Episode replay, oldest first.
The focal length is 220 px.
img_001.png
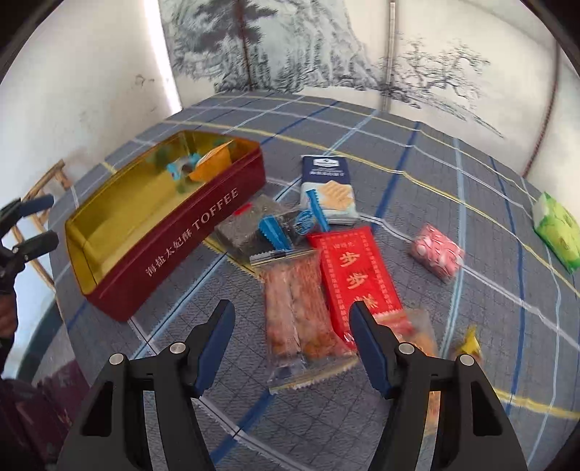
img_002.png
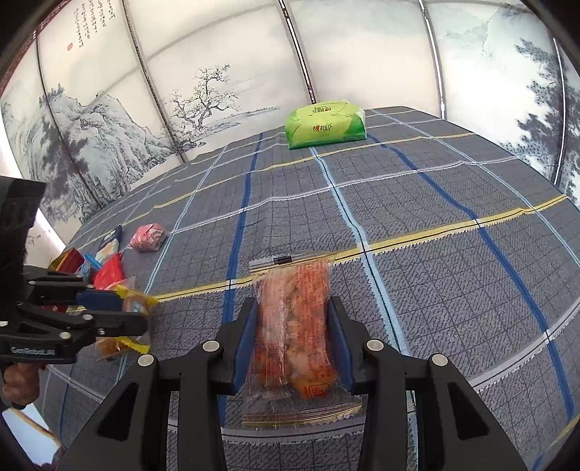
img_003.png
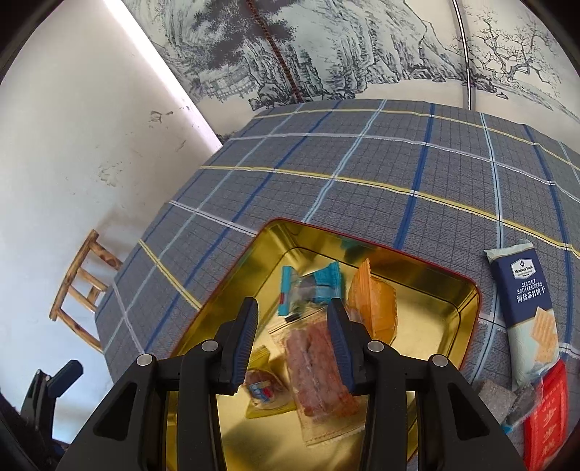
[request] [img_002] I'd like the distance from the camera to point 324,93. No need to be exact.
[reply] around 58 cm
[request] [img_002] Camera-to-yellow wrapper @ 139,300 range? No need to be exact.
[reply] around 15 cm
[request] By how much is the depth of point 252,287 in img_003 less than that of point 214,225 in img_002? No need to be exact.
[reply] 4 cm
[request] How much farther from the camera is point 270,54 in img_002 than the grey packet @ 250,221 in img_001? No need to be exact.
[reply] 30 cm
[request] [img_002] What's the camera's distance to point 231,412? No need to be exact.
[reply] around 9 cm
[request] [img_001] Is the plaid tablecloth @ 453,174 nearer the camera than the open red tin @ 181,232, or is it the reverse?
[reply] the open red tin
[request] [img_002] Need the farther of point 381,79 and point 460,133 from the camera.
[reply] point 381,79
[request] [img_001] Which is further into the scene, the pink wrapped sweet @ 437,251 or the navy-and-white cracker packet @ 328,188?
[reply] the navy-and-white cracker packet
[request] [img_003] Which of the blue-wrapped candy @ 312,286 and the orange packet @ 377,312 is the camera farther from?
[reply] the blue-wrapped candy
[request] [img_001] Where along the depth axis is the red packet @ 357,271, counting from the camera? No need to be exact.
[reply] around 17 cm
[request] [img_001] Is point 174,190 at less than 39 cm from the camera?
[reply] yes
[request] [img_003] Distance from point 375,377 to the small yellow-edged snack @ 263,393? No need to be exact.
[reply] around 11 cm
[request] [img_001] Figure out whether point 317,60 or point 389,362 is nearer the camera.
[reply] point 389,362
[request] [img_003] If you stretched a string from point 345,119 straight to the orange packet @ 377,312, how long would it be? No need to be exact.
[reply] around 37 cm
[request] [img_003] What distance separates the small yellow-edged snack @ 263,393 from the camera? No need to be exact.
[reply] around 13 cm
